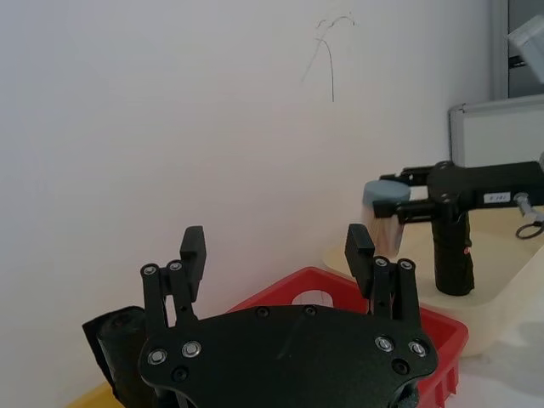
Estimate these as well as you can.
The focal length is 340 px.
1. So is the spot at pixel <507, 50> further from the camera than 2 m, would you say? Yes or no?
no
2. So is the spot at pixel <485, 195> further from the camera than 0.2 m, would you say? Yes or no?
yes
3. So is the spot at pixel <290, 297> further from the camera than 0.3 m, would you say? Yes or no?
yes
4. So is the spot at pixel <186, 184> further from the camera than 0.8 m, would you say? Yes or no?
no
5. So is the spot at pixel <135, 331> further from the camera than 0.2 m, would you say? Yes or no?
yes
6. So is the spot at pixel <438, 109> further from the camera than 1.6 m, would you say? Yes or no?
no
